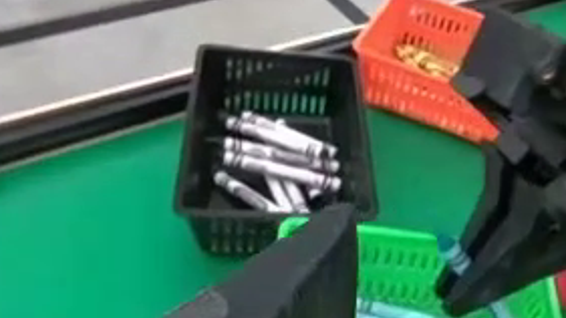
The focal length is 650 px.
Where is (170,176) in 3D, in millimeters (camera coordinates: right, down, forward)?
(-72, 11, 467)

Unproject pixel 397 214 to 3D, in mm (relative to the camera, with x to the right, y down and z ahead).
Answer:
(82, 39, 455)

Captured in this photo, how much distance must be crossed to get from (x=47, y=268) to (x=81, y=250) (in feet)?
0.07

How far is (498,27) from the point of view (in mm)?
276

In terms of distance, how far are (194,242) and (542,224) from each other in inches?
8.98

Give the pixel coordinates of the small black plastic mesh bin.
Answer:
[270,147]

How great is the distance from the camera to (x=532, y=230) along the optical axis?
273 mm

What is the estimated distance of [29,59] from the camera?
1.78 m

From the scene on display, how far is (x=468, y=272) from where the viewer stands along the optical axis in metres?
0.29

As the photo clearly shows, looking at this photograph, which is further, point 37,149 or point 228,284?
point 37,149

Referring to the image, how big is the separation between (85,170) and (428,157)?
0.790 ft

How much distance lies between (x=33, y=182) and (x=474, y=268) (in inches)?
11.61

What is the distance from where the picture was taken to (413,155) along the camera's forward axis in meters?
0.50

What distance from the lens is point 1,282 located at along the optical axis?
0.40 meters

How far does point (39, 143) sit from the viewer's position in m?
0.46

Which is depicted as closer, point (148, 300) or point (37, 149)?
point (148, 300)

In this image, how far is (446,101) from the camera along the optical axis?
493 mm

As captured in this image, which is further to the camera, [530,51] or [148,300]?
[148,300]
